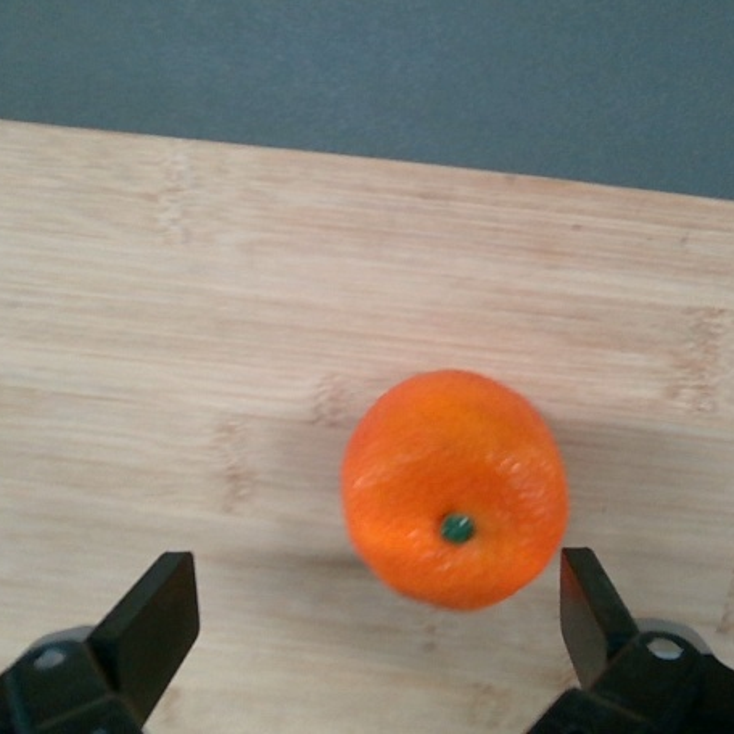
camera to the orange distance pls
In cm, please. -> 16.6
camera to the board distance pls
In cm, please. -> 21.6
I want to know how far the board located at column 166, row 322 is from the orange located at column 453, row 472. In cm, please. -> 11.7
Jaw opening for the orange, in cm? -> 6.3
